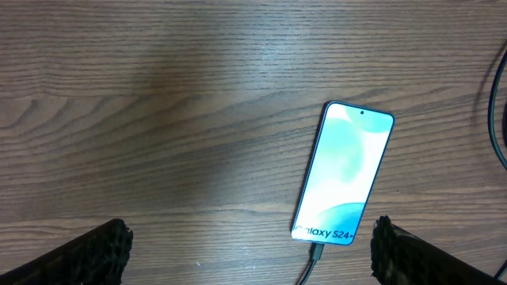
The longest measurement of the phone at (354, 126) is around 15.8 centimetres.
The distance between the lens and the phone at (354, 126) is 26.1 centimetres.
